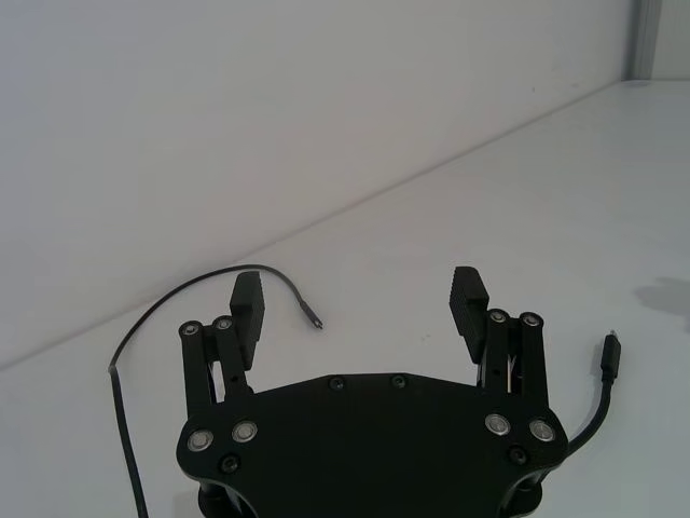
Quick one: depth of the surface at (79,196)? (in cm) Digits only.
42.2
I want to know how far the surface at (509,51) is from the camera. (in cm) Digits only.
69.4
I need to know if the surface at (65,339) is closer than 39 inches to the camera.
Yes.
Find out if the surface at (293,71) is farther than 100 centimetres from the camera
No.
